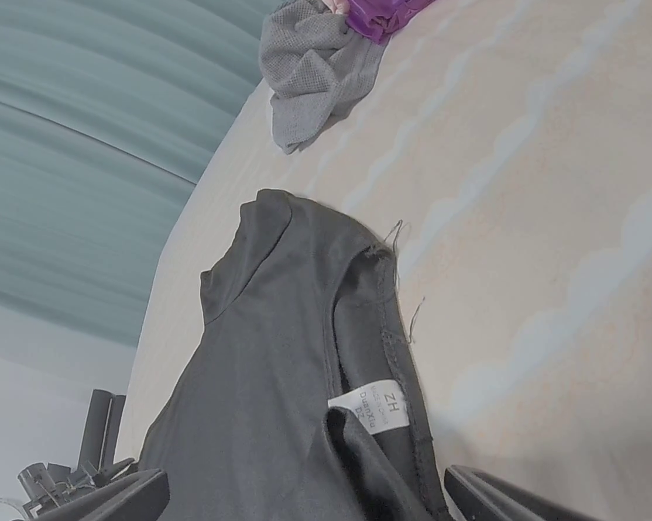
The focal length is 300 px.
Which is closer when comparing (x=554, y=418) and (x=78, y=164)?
(x=554, y=418)

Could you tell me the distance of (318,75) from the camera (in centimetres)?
29.3

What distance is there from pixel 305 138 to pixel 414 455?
30.2 cm

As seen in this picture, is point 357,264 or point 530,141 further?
point 357,264

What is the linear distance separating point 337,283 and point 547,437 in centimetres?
12.3

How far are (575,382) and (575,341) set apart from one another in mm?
14

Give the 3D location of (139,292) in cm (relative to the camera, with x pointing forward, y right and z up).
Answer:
(196.1, -135.7, -18.6)

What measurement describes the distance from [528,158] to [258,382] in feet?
0.700

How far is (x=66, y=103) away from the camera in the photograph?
114.7cm

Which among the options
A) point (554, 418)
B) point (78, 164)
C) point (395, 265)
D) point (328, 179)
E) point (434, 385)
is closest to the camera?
point (554, 418)

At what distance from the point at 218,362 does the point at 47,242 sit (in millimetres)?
2145

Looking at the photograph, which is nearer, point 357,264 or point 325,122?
point 357,264

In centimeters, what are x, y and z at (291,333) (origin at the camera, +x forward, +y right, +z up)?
(19.7, -2.3, -4.8)

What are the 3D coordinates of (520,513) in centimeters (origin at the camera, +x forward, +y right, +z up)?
(5.0, 4.9, -5.7)

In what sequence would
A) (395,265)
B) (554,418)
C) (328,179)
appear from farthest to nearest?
(328,179) → (395,265) → (554,418)

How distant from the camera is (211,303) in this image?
0.339m

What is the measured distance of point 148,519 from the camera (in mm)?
57

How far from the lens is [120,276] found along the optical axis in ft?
6.045

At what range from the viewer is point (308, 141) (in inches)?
13.47

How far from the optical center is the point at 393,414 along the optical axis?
105 mm

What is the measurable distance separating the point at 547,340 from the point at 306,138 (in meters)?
0.290

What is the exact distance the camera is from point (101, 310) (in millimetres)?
1994

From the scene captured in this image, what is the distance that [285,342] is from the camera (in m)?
0.199
